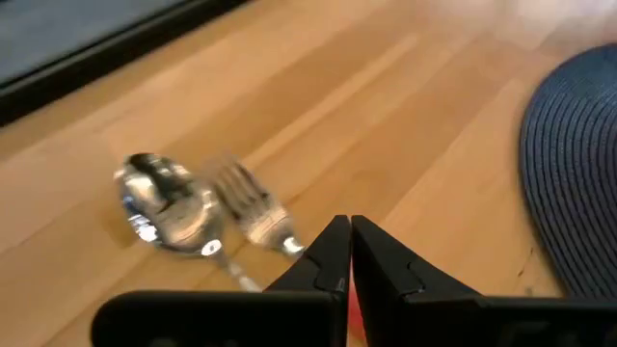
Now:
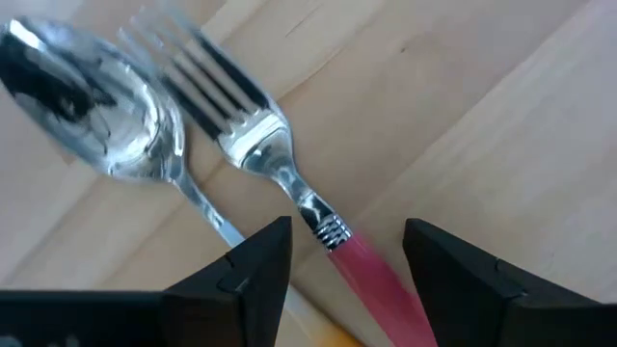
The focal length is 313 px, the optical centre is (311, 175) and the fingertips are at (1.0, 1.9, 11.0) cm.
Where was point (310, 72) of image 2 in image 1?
[302, 189]
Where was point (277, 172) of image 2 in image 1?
[282, 245]
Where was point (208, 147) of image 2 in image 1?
[235, 234]
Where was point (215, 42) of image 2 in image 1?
[248, 169]
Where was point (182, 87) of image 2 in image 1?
[225, 193]
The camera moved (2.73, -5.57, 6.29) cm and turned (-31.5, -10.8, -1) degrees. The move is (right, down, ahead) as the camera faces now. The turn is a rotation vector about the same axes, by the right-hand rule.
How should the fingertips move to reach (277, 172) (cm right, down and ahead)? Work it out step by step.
Same point in image 1: (282, 245)
Lens distortion: small
Corrected for the turn = (282, 245) rotated by (31.5, 10.8, 1) degrees = (343, 67)
Parallax in y = 67 - 172 = -105 px
Pixels from centre = 67 - 175 = -108 px
Depth = (focal length * move down - pixels from centre * move ahead) / parallax = (313 * (-5.57) - (-108) * 6.29) / (-105) = (-1743.41 - (-679.32)) / (-105) = -1064.09 / (-105) = 10.1 cm
Right of the camera = (x - centre x) * depth / focal length = (277 - 311) * 10.1 / 313 = -1.1 cm
Down from the camera = (y - centre y) * depth / focal length = (172 - 175) * 10.1 / 313 = -0.1 cm
Offset = (right, down, depth) - fingertips = (-1.1, -0.1, 10.1) - (1.0, 1.9, 11.0) = (-2.1, -2.0, -0.9) cm
Between the fingers? no
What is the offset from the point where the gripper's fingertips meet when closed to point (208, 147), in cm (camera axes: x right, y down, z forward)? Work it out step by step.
Same point in image 1: (235, 234)
Lens distortion: small
Corrected for the turn = (235, 234) rotated by (31.5, 10.8, 1) degrees = (295, 55)
Parallax in y = 55 - 147 = -92 px
Pixels from centre = 55 - 175 = -120 px
Depth = (focal length * move down - pixels from centre * move ahead) / parallax = (313 * (-5.57) - (-120) * 6.29) / (-92) = (-1743.41 - (-754.8)) / (-92) = -988.61 / (-92) = 10.7 cm
Right of the camera = (x - centre x) * depth / focal length = (208 - 311) * 10.7 / 313 = -3.5 cm
Down from the camera = (y - centre y) * depth / focal length = (147 - 175) * 10.7 / 313 = -1.0 cm
Offset = (right, down, depth) - fingertips = (-3.5, -1.0, 10.7) - (1.0, 1.9, 11.0) = (-4.5, -2.9, -0.3) cm
Between the fingers? no
